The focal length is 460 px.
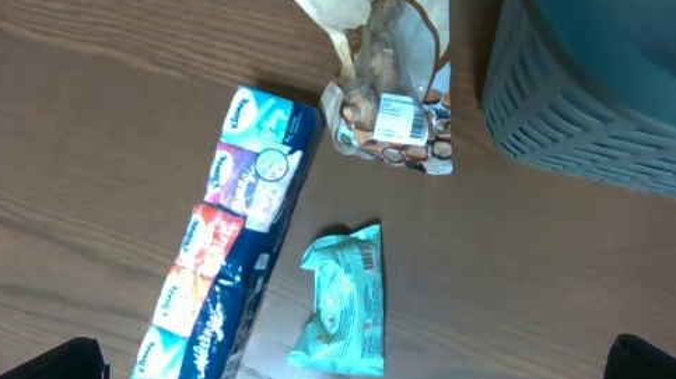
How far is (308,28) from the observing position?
0.445 m

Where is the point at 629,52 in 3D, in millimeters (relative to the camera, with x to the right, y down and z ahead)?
(89, -42, 144)

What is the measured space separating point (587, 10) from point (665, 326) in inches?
14.26

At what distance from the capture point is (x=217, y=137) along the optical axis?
0.438 metres

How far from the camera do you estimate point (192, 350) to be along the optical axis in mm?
355

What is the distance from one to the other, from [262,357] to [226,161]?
183 millimetres

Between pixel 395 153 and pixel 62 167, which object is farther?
pixel 62 167

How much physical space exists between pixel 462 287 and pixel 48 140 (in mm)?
430

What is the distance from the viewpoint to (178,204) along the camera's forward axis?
43.3 centimetres

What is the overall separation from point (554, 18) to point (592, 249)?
0.319m

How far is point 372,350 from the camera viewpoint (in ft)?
1.235

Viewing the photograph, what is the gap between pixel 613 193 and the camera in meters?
0.408

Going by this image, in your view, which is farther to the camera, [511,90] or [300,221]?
[300,221]

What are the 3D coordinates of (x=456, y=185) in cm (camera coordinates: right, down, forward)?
(10.7, -0.4, 41.8)

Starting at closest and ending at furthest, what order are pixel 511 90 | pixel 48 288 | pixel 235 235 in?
pixel 511 90 < pixel 235 235 < pixel 48 288

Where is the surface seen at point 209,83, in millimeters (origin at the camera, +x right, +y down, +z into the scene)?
(-127, -104, 445)

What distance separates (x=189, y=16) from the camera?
0.455 meters

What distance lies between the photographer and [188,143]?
439mm

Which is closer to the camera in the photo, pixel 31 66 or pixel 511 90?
pixel 511 90

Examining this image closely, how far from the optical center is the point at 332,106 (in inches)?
15.21

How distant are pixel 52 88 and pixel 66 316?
0.760 feet

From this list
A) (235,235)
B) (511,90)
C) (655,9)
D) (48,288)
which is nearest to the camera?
(511,90)

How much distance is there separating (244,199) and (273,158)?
41mm
